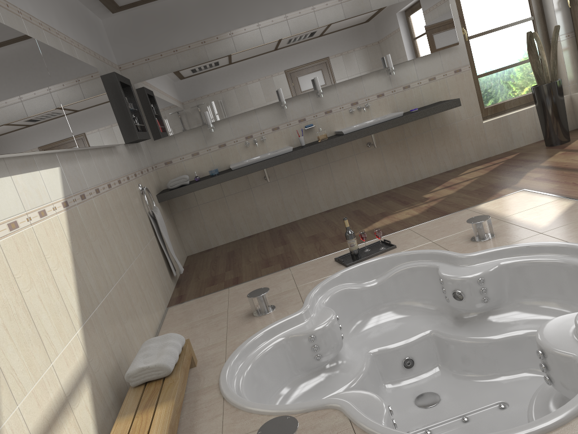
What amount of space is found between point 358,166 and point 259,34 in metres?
1.76

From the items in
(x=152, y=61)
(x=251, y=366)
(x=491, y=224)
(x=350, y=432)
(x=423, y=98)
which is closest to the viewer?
(x=350, y=432)

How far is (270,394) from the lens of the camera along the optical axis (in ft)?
9.03

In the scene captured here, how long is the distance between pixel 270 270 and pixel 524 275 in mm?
1903

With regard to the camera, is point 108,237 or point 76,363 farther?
point 108,237

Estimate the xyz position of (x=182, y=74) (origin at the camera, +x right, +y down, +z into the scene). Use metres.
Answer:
(-1.10, -1.47, 5.16)

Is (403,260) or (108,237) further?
(403,260)

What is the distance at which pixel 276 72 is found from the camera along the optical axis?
5260 mm

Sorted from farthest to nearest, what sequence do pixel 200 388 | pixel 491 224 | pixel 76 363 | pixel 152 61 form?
pixel 152 61
pixel 491 224
pixel 200 388
pixel 76 363

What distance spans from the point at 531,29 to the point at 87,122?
16.6 feet

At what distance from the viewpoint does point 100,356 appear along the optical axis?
2368 mm

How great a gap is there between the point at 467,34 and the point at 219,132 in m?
3.01

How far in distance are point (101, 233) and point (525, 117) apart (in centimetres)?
486

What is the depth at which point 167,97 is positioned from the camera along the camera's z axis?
17.0ft

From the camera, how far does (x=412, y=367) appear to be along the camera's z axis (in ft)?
10.2

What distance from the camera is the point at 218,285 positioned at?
161 inches

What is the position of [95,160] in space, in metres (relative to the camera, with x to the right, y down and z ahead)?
(-1.28, -0.38, 3.31)

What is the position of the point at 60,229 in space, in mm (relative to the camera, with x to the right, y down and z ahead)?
(-1090, 61, 2389)

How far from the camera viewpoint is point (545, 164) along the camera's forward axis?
464 centimetres

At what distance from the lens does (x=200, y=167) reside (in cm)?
542

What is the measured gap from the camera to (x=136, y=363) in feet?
7.83

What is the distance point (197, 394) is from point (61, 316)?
0.74 m

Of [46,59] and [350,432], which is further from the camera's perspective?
[46,59]
